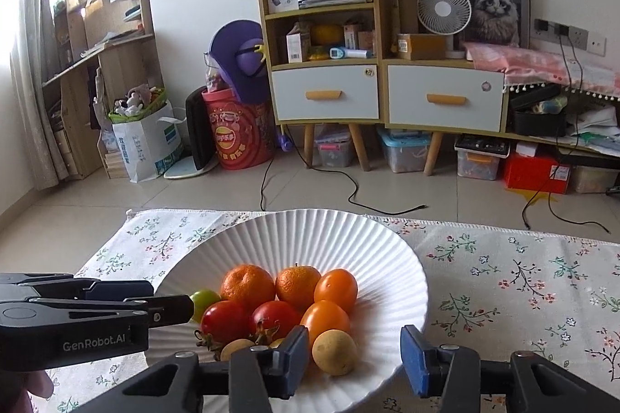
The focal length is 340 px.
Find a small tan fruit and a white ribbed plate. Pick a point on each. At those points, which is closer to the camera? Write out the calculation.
Small tan fruit: at (334, 351), depth ≈ 17.9 cm
White ribbed plate: at (320, 230), depth ≈ 29.9 cm
Depths: 17.9 < 29.9
Answer: small tan fruit
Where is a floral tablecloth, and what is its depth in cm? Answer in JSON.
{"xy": [563, 290], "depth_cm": 26.4}
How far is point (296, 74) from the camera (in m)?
0.986
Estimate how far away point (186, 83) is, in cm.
134.1
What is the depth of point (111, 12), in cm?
117.6
